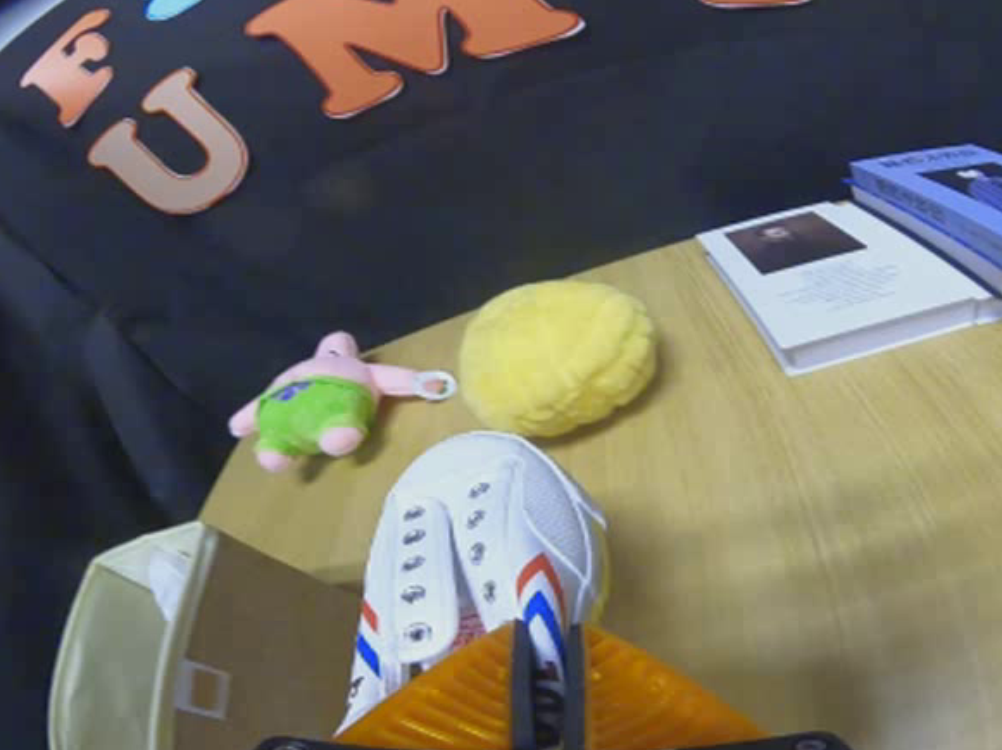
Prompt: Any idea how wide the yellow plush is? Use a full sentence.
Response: The yellow plush measures 146mm across.

